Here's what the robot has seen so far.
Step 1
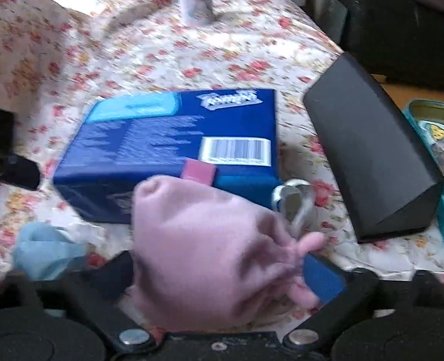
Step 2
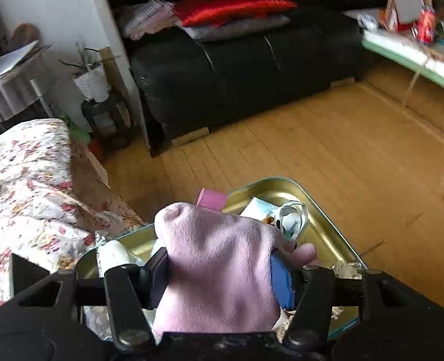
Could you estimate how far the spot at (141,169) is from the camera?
109.2 cm.

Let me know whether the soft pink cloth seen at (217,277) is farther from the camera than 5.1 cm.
Yes.

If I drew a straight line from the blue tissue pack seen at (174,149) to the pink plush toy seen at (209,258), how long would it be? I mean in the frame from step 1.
7.6 cm.

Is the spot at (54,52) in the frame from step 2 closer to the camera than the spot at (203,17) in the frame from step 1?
No.

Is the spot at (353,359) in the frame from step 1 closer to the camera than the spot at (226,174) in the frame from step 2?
Yes.

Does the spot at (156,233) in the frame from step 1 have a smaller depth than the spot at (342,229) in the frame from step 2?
Yes.

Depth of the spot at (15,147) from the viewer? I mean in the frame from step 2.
63.5 cm.

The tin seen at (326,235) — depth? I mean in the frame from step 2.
30.0 cm.

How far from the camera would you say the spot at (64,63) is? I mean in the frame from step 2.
100.5 cm.

